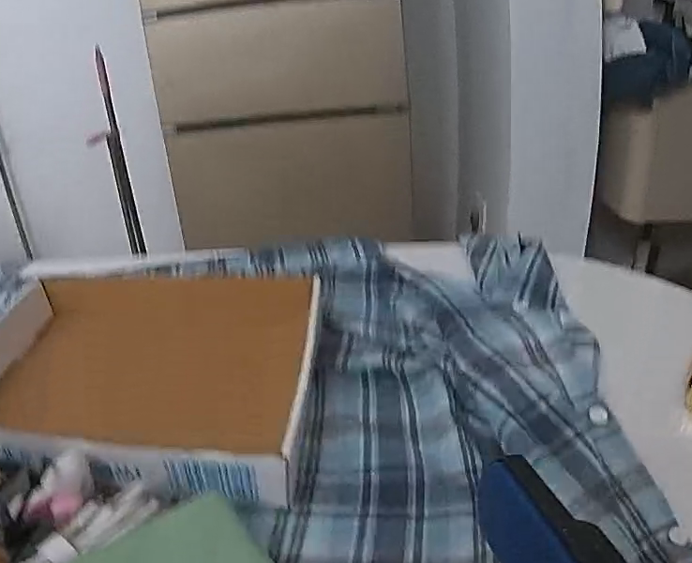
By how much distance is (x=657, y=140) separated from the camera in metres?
1.278

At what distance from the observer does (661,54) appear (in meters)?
1.156

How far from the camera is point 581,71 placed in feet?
4.002

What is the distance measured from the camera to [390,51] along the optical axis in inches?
43.60

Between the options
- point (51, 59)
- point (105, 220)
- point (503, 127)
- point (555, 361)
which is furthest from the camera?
point (105, 220)

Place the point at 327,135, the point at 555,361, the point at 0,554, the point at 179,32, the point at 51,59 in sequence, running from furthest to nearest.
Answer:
the point at 51,59 > the point at 327,135 > the point at 179,32 > the point at 555,361 > the point at 0,554

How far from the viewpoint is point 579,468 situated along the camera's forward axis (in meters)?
0.267

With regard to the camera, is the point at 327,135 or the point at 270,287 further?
the point at 327,135

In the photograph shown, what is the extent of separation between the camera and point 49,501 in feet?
0.822

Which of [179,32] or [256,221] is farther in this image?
[256,221]

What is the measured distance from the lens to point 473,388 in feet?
1.070

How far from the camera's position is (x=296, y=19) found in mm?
1062

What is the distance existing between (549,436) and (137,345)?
30.5 centimetres

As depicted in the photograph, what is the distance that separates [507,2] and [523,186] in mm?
438

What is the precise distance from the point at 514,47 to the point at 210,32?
666 millimetres

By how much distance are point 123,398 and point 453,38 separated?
1550 mm

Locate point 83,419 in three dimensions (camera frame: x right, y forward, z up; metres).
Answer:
(-0.172, 0.347, -0.093)

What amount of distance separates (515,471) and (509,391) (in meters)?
0.227

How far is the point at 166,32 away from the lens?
105.2cm

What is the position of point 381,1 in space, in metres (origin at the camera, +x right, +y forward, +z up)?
(0.090, 1.056, 0.553)

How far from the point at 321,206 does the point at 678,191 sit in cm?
97.6

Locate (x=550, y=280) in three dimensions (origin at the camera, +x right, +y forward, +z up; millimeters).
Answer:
(176, 473, 2)

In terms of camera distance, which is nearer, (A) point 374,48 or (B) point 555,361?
(B) point 555,361
